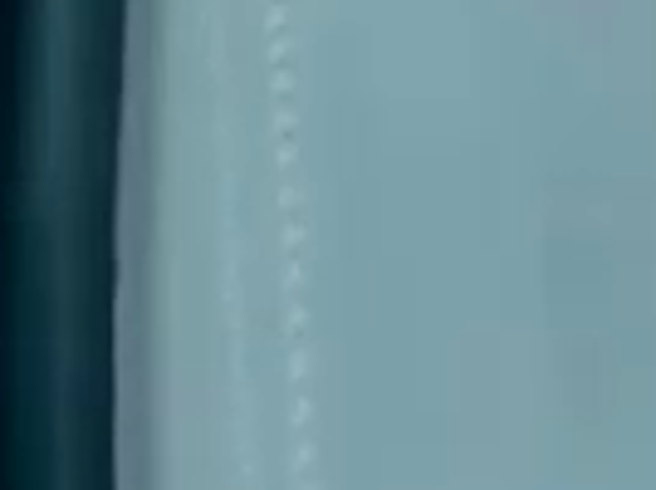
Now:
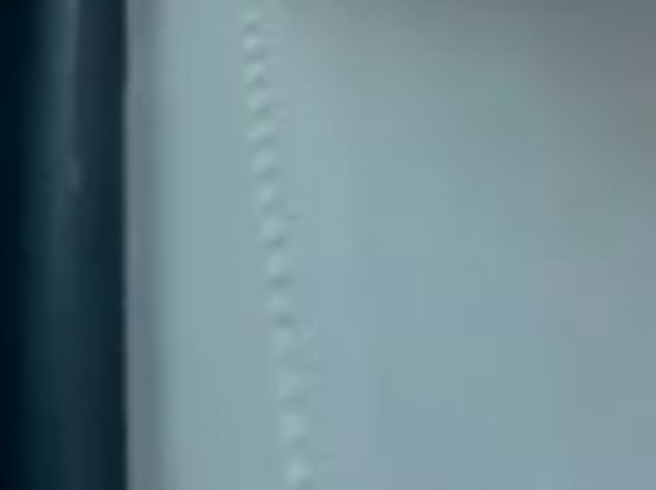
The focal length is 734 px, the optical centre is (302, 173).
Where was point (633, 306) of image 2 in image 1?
[602, 6]
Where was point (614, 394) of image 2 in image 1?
[580, 84]
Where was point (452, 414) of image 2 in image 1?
[427, 100]
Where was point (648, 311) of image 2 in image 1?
[616, 11]
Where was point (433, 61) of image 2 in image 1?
out of view
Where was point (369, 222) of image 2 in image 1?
out of view
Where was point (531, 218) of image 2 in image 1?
out of view
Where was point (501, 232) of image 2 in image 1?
out of view
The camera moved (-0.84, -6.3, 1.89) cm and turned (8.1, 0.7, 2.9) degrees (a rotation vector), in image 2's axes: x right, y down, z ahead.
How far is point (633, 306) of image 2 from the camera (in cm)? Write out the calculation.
Same point in image 1: (602, 6)
Lens distortion: too large to triangulate
Depth ~ 20.0 cm
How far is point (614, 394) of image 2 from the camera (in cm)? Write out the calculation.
Same point in image 1: (580, 84)
Lens distortion: too large to triangulate
Depth ~ 19.4 cm
